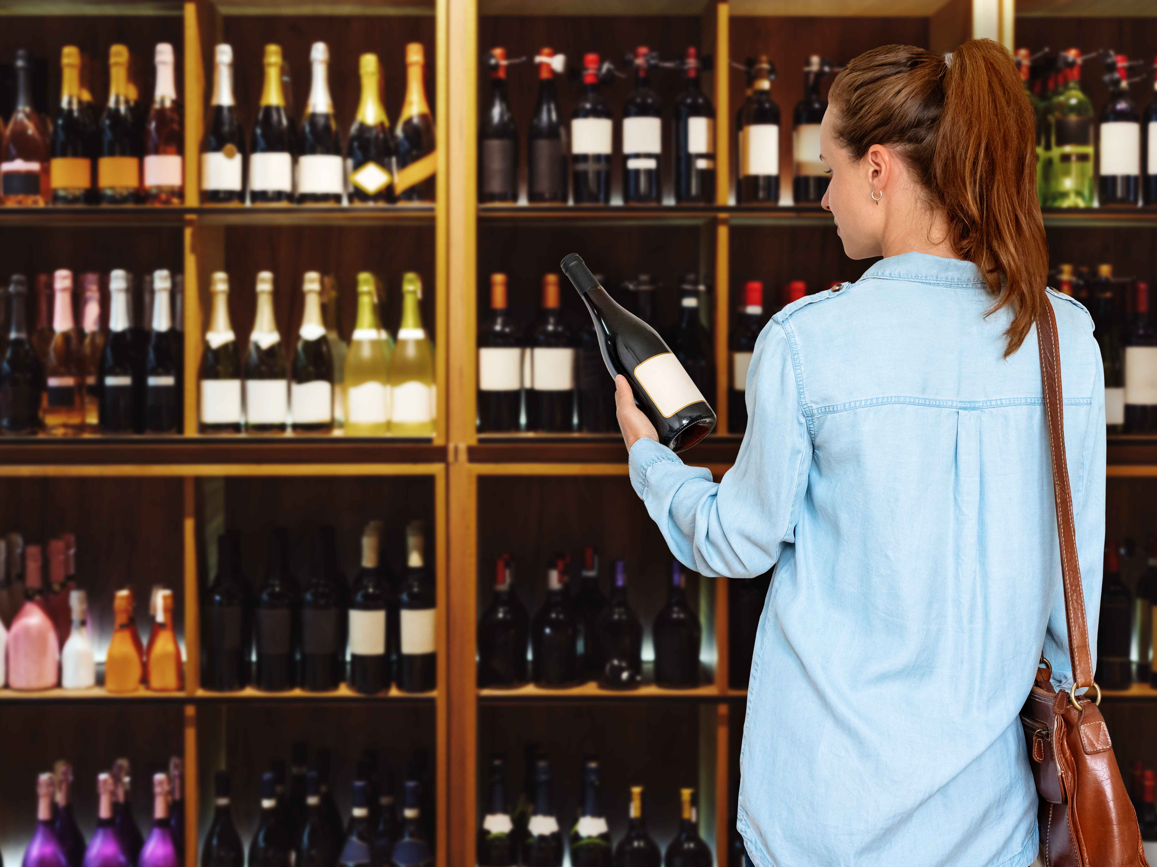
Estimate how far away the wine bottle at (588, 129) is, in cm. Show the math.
Edge pixels: (591, 53), (591, 204)
Physical size ≈ 29.7 cm
Apparent size = 204 − 53 = 151 px
Focal length ≈ 1310 px
Depth = focal length × physical size / apparent size = 1310 × 29.7 / 151 = 257.7 cm
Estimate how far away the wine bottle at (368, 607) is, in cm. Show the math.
Edge pixels: (369, 521), (368, 695)
Physical size ≈ 33.9 cm
Apparent size = √((369 − 368)² + (695 − 521)²) = 174 px
Depth = focal length × physical size / apparent size = 1310 × 33.9 / 174 = 255.2 cm
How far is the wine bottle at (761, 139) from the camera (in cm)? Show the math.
Edge pixels: (759, 57), (758, 204)
Physical size ≈ 28.6 cm
Apparent size = √((759 − 758)² + (204 − 57)²) = 147 px
Depth = focal length × physical size / apparent size = 1310 × 28.6 / 147 = 254.9 cm
